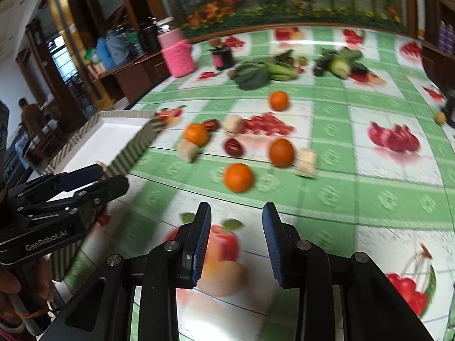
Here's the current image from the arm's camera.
(1) distance from camera to the orange at (238, 177)?
(A) 1 inch
(B) 2 inches
(C) 8 inches
(D) 4 inches
Solution: C
(2) Planning a pinch grasp: is the orange at (238, 177) narrower than the 0.5 inches finger gap?
(A) No
(B) Yes
Solution: A
